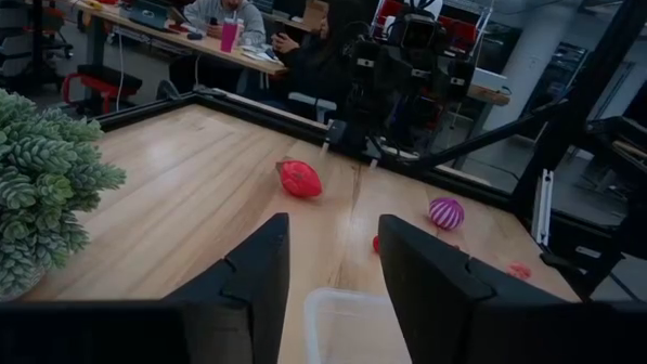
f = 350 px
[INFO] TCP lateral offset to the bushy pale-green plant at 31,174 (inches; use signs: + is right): -7
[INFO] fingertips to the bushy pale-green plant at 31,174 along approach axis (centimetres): 10
